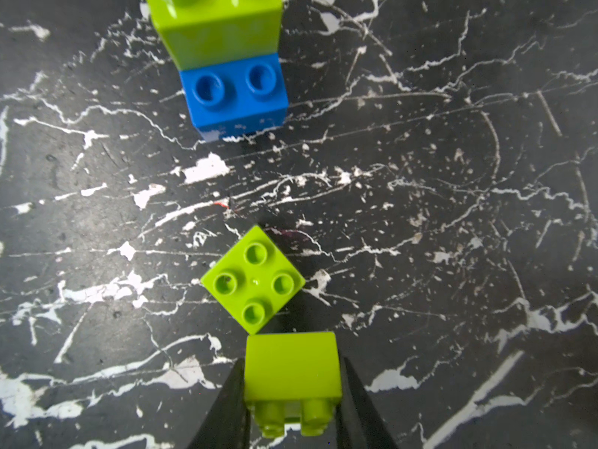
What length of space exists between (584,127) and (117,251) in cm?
25.9

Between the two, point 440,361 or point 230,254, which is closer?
point 230,254

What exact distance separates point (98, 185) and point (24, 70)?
2.00 inches

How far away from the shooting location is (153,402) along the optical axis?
0.120 m

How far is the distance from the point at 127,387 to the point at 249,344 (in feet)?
0.268

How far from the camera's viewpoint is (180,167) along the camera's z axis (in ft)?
0.379

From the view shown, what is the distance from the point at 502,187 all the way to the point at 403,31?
95mm

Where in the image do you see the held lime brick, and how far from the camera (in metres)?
(291,352), 0.082 metres

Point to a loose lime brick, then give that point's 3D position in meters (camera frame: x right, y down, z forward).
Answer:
[253, 280], at (-0.019, 0.022, 0.103)

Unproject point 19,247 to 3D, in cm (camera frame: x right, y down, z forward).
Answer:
(-12.1, 0.9, 10.7)

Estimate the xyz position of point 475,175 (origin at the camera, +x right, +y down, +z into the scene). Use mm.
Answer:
(97, -25, 140)

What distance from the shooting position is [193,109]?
0.079 m

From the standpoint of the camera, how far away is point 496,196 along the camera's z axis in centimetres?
14.3

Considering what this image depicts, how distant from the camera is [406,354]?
140 millimetres

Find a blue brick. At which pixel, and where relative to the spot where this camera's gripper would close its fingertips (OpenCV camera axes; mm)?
[237, 97], offset (-19, -89, -14)

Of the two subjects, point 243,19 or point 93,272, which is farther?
point 93,272

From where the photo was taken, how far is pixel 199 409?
0.405 ft

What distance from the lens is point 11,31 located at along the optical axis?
102 mm

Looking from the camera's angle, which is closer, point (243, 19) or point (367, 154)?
point (243, 19)

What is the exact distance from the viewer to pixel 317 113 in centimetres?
12.4
